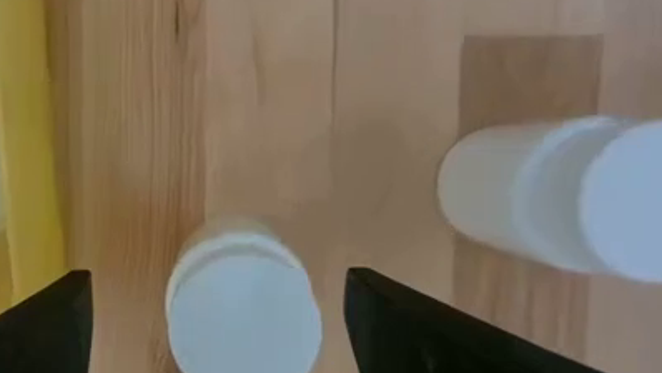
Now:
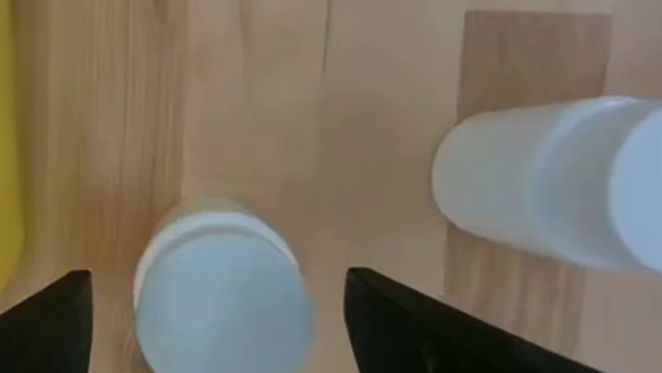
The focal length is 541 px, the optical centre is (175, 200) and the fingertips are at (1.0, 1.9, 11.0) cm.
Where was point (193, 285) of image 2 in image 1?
[217, 299]
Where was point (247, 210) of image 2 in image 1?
[265, 229]
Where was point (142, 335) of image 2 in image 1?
[172, 343]
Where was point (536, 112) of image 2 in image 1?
[525, 133]
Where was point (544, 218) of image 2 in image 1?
[532, 230]
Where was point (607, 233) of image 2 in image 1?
[582, 243]
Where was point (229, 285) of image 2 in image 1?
[248, 299]
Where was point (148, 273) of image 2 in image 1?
[178, 288]
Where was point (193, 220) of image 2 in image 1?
[216, 241]
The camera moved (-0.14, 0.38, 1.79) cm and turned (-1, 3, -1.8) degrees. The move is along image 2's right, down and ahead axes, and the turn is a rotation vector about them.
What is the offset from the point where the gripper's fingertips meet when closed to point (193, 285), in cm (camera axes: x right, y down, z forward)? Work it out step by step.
Same point in image 1: (217, 299)
Lens distortion: small
Corrected for the turn = (217, 299) rotated by (1, -3, 1.8) degrees = (186, 290)
Shift in x = 186 − 193 = -7 px, too small to triangulate
Estimated depth ≈ 10.6 cm
Right of the camera = (x − centre x) × depth ÷ focal length = (193 − 175) × 10.6 ÷ 541 = 0.4 cm
Down from the camera = (y − centre y) × depth ÷ focal length = (285 − 200) × 10.6 ÷ 541 = 1.7 cm
From the fingertips = (right, down, depth) − fingertips = (0.4, 1.7, 10.6) − (1.0, 1.9, 11.0) = (-0.6, -0.2, -0.4) cm
If I closed now, would that point be between the fingertips? yes
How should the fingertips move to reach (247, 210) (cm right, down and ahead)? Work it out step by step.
Same point in image 1: (265, 229)
Lens distortion: small, but the point shifts too little to triangulate reliably
Estimated depth ≈ 16.8 cm
Right of the camera = (x − centre x) × depth ÷ focal length = (247 − 175) × 16.8 ÷ 541 = 2.2 cm
Down from the camera = (y − centre y) × depth ÷ focal length = (210 − 200) × 16.8 ÷ 541 = 0.3 cm
From the fingertips = (right, down, depth) − fingertips = (2.2, 0.3, 16.8) − (1.0, 1.9, 11.0) = (1.2, -1.6, 5.8) cm
If I closed now, would that point be between the fingertips? no
